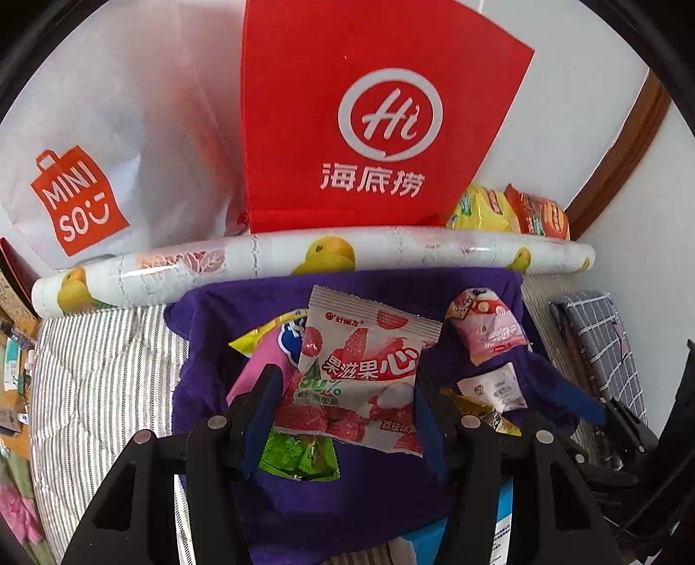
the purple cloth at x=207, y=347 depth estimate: 167 millimeters
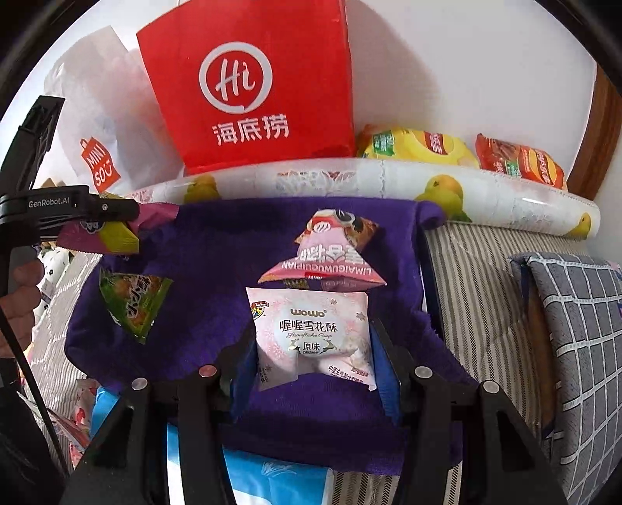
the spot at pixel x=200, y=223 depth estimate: 243 millimeters
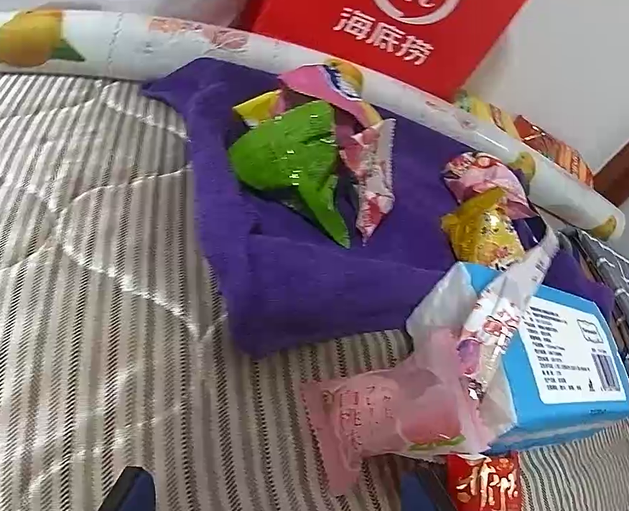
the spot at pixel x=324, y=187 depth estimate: 256 millimeters
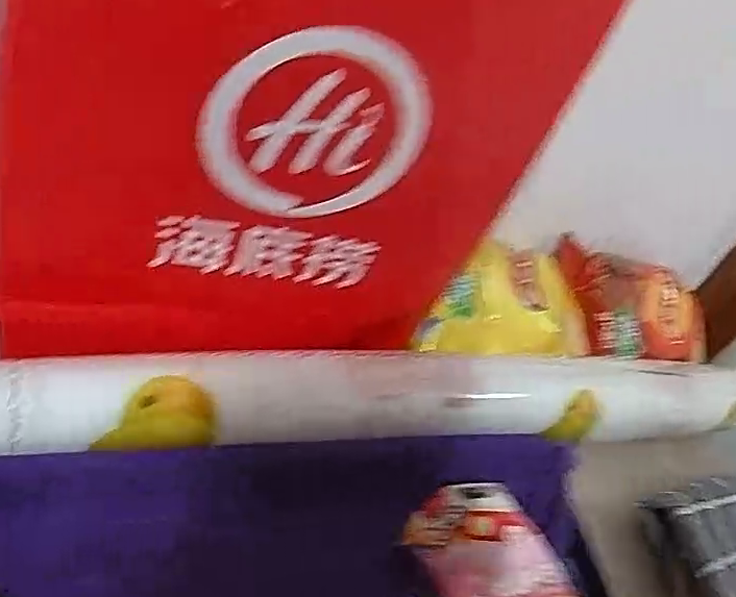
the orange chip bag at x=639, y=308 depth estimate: 512 millimeters
